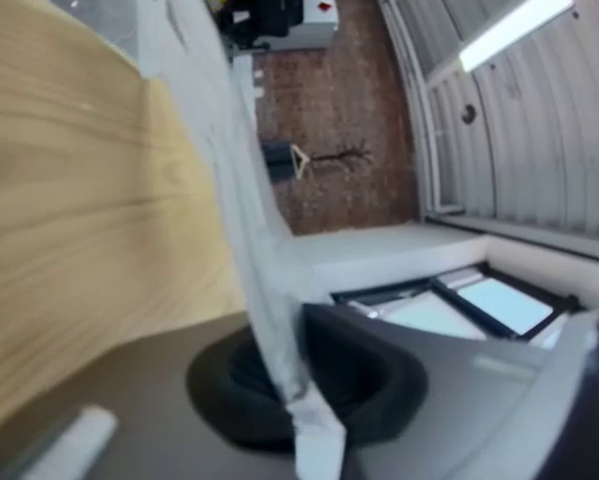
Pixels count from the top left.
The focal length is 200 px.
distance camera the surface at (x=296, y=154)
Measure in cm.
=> 208.6 cm
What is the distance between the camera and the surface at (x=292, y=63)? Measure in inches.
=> 80.4 in
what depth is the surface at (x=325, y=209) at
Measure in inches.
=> 99.6 in
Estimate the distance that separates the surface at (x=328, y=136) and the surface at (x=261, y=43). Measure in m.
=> 1.386 m
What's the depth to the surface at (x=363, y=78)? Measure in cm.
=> 210.8 cm
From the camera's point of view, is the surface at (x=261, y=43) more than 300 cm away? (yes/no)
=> no
